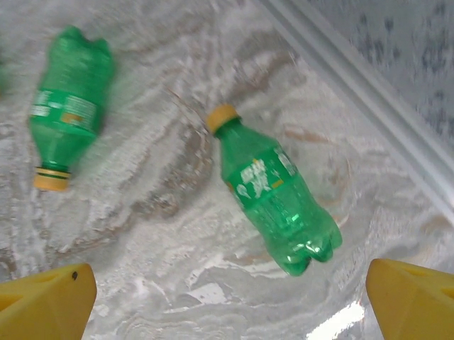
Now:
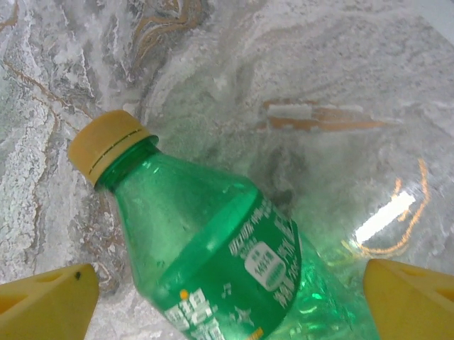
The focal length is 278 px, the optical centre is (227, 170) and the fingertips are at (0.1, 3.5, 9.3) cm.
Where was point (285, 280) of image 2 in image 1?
[292, 170]
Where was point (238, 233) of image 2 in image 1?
[276, 147]
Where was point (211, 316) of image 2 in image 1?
[263, 171]
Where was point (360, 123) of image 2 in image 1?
[322, 140]
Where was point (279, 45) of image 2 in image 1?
[294, 105]
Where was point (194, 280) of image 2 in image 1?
[259, 155]
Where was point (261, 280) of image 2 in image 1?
[283, 164]
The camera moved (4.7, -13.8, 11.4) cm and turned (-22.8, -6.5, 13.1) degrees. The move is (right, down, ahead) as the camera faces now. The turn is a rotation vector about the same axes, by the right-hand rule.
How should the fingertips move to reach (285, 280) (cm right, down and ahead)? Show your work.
Same point in image 1: (292, 170)
Lens distortion: small
With the camera's turn undone = (292, 170) rotated by (22.8, 6.5, -13.1) degrees = (319, 30)
Parallax in y = 30 - 280 = -250 px
Pixels from centre = 30 - 170 = -140 px
Depth = (focal length * move down - pixels from centre * move ahead) / parallax = (278 * (-13.8) - (-140) * 11.4) / (-250) = (-3836.4 - (-1596)) / (-250) = -2240.4 / (-250) = 9.0 cm
Right of the camera = (x - centre x) * depth / focal length = (285 - 227) * 9.0 / 278 = 1.9 cm
Down from the camera = (y - centre y) * depth / focal length = (280 - 170) * 9.0 / 278 = 3.6 cm
Offset = (right, down, depth) - fingertips = (1.9, 3.6, 9.0) - (0.1, 3.5, 9.3) = (1.8, 0.1, -0.3) cm
If I closed now, would that point be between the fingertips? yes
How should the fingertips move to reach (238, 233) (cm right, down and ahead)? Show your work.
Same point in image 1: (276, 147)
Lens distortion: small
With the camera's turn undone = (276, 147) rotated by (22.8, 6.5, -13.1) degrees = (297, 6)
Parallax in y = 6 - 233 = -227 px
Pixels from centre = 6 - 170 = -164 px
Depth = (focal length * move down - pixels from centre * move ahead) / parallax = (278 * (-13.8) - (-164) * 11.4) / (-227) = (-3836.4 - (-1869.6)) / (-227) = -1966.8 / (-227) = 8.7 cm
Right of the camera = (x - centre x) * depth / focal length = (238 - 227) * 8.7 / 278 = 0.3 cm
Down from the camera = (y - centre y) * depth / focal length = (233 - 170) * 8.7 / 278 = 2.0 cm
Offset = (right, down, depth) - fingertips = (0.3, 2.0, 8.7) - (0.1, 3.5, 9.3) = (0.2, -1.5, -0.6) cm
If I closed now, would that point be between the fingertips? maybe
